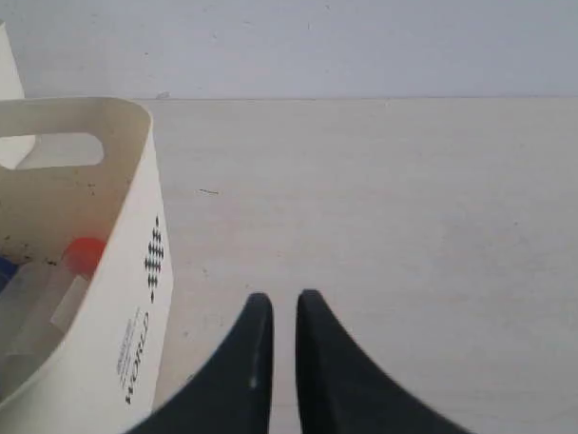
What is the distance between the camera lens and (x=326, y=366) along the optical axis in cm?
8.2

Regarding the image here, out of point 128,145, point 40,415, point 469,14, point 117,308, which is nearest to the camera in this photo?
point 40,415

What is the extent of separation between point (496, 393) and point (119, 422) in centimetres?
22.1

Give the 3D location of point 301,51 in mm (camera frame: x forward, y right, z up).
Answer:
(600, 17, 213)

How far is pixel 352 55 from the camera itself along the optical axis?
0.598 metres

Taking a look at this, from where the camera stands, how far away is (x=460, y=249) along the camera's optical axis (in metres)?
0.406

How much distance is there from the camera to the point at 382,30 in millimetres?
578

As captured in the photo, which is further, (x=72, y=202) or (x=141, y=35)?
(x=141, y=35)

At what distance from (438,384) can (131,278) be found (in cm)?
19.9

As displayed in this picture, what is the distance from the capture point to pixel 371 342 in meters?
0.328

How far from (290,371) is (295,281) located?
82mm

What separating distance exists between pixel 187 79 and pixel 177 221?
0.269m

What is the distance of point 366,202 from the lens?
465 mm

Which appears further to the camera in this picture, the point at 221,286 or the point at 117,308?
the point at 221,286

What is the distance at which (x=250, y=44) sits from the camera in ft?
1.963

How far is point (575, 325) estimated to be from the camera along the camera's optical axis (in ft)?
1.111

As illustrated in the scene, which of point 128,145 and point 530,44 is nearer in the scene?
point 128,145

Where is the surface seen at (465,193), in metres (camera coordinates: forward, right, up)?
(0.474, 0.177, 0.024)

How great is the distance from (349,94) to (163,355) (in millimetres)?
436

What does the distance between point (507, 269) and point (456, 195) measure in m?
0.109

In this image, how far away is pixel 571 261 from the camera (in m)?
0.390

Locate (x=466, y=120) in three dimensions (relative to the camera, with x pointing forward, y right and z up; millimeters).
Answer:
(611, 231, 126)

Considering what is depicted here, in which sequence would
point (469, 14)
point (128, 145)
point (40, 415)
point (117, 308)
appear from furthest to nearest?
point (469, 14) > point (128, 145) > point (117, 308) > point (40, 415)
